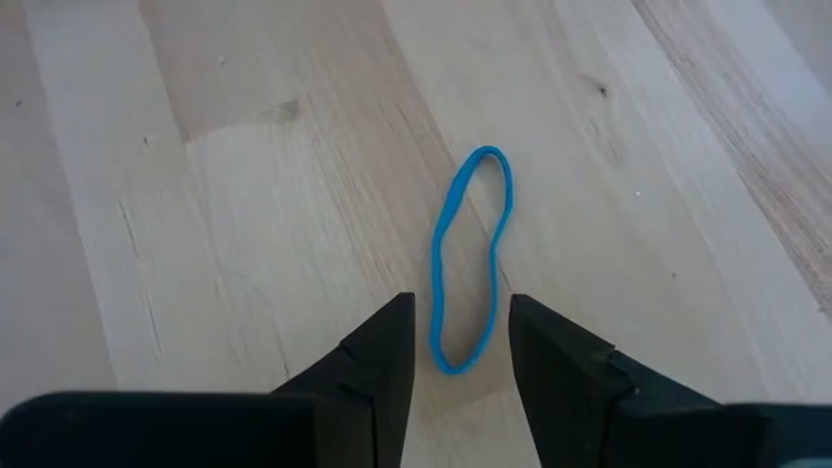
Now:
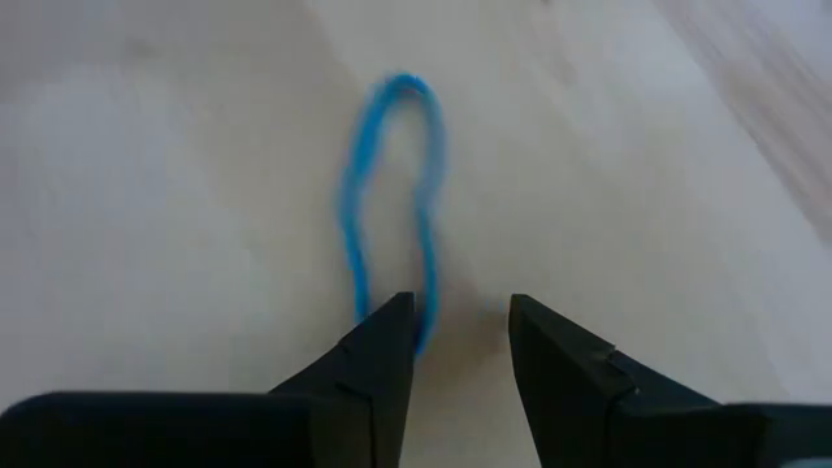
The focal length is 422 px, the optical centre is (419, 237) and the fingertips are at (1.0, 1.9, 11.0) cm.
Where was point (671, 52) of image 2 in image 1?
[701, 137]
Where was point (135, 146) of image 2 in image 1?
[277, 184]
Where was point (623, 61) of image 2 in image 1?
[661, 143]
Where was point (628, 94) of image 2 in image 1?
[663, 170]
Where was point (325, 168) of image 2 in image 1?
[421, 214]
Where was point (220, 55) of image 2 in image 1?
[349, 119]
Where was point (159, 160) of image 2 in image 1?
[293, 196]
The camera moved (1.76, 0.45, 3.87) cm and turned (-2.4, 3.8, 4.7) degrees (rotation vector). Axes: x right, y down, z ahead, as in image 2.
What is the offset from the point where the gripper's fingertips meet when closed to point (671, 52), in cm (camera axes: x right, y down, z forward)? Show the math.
Match in image 1: (701, 137)
Lens distortion: small
Without the rotation = (701, 137) rotated by (2.4, -3.8, -4.7) degrees = (656, 101)
Disparity in y = 101 - 52 = 49 px
Pixels from centre = 101 - 237 = -136 px
Depth = (focal length · move down - pixels from centre · move ahead) / disparity = (422 · 0.45 - (-136) · 3.87) / 49 = (189.9 - (-526.32)) / 49 = 716.22 / 49 = 14.6 cm
Right of the camera = (x - centre x) · depth / focal length = (671 - 419) · 14.6 / 422 = 8.7 cm
Down from the camera = (y - centre y) · depth / focal length = (52 - 237) · 14.6 / 422 = -6.4 cm
From the fingertips = (right, down, depth) - fingertips = (8.7, -6.4, 14.6) - (1.0, 1.9, 11.0) = (7.7, -8.3, 3.6) cm
Between the fingers? no
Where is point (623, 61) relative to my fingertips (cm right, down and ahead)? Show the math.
Match in image 1: (661, 143)
Lens distortion: small
Without the rotation = (661, 143) rotated by (2.4, -3.8, -4.7) degrees = (619, 110)
Disparity in y = 110 - 61 = 49 px
Pixels from centre = 110 - 237 = -127 px
Depth = (focal length · move down - pixels from centre · move ahead) / disparity = (422 · 0.45 - (-127) · 3.87) / 49 = (189.9 - (-491.49)) / 49 = 681.39 / 49 = 13.9 cm
Right of the camera = (x - centre x) · depth / focal length = (623 - 419) · 13.9 / 422 = 6.7 cm
Down from the camera = (y - centre y) · depth / focal length = (61 - 237) · 13.9 / 422 = -5.8 cm
From the fingertips = (right, down, depth) - fingertips = (6.7, -5.8, 13.9) - (1.0, 1.9, 11.0) = (5.7, -7.7, 2.9) cm
Between the fingers? no
